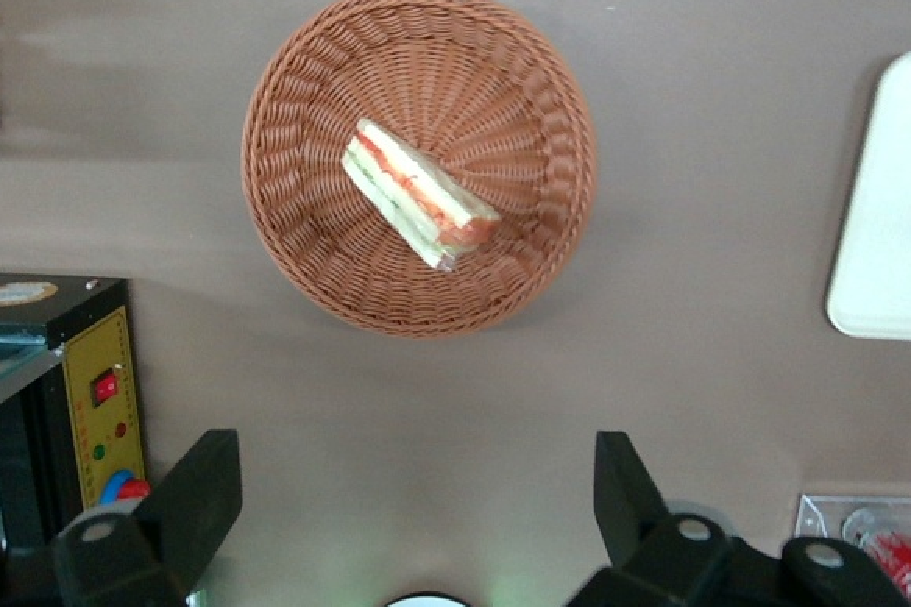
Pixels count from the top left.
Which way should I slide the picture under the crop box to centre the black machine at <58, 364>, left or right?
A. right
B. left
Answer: A
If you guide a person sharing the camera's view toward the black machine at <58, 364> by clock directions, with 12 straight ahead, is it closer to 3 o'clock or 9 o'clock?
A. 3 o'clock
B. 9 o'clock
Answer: B
